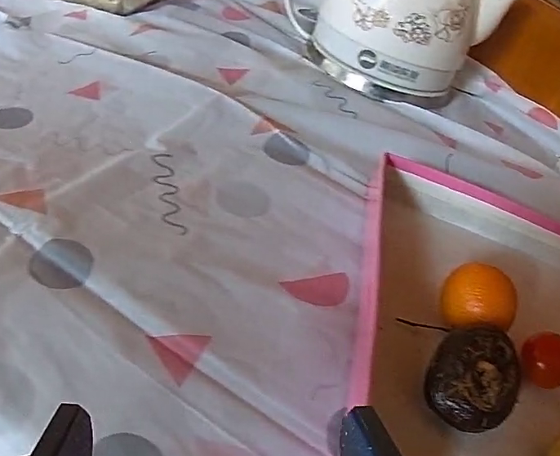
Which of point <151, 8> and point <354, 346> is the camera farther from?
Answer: Point <151, 8>, by depth.
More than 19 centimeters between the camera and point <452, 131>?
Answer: yes
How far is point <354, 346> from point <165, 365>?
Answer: I get 8.5 centimeters.
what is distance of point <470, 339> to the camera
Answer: It's 19.5 centimeters away.
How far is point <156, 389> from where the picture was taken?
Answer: Roughly 17.5 centimeters from the viewpoint.
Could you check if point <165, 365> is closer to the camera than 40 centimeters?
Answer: yes
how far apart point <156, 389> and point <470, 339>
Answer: That's roughly 12.8 centimeters.
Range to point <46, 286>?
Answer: Point <46, 286> sits about 19.5 centimeters away.
